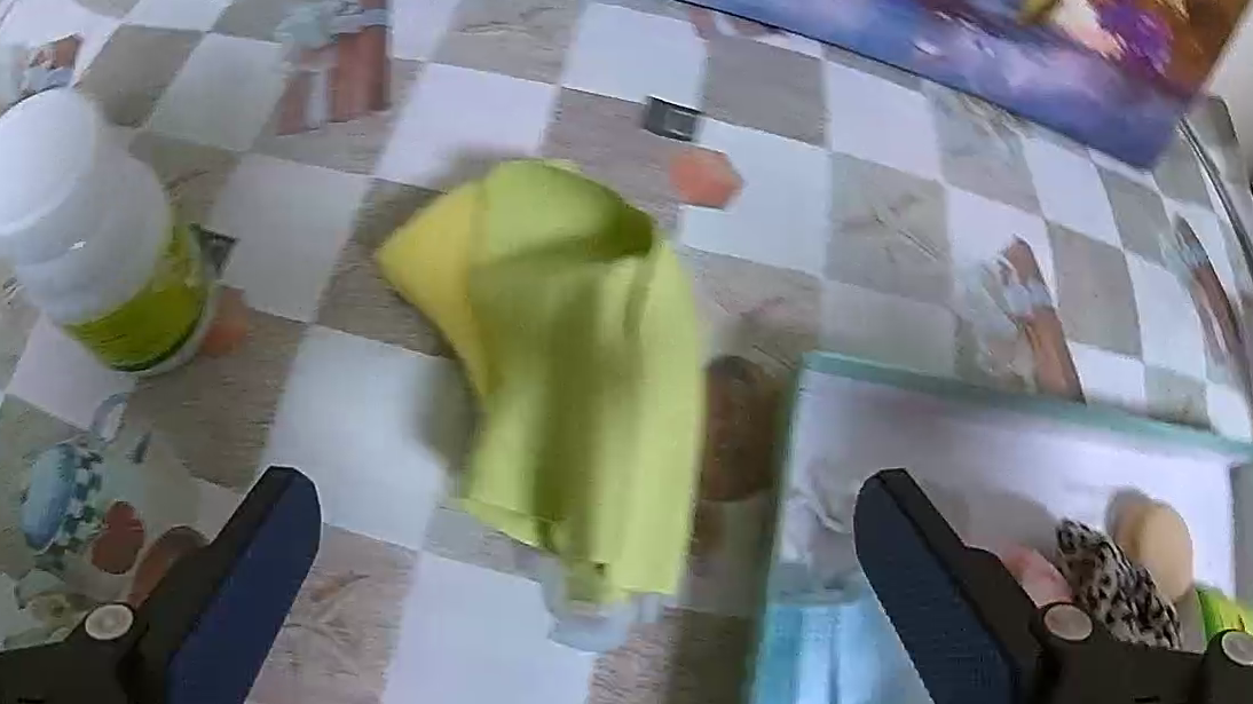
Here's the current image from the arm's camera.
**Question:** Would the lime-green cloth near <557, 294> be too wide for fingers opened to 2 inches?
(A) No
(B) Yes
**Answer:** B

**Question:** If the bottle stays put, which way does the lime-green cloth near <557, 294> go to reach it, right or left?
(A) left
(B) right
**Answer:** A

